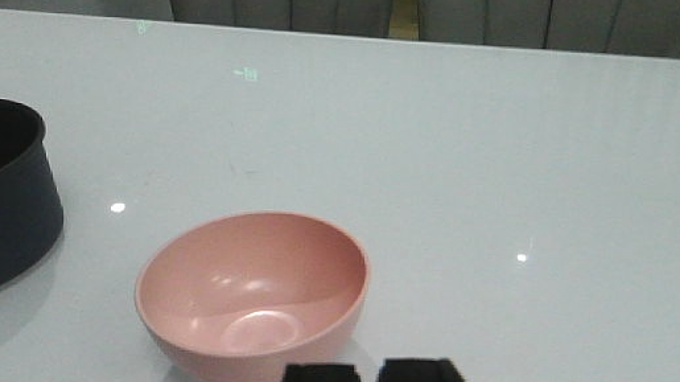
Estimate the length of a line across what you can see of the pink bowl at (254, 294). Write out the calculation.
Physical size ≈ 13.2 cm
Edge pixels: (159, 343), (359, 247)
Size in pixels = sqrt((359 - 159)^2 + (343 - 247)^2) = 222 px
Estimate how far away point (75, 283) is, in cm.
46.9
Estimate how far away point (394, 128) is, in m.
0.682
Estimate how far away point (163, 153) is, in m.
0.634
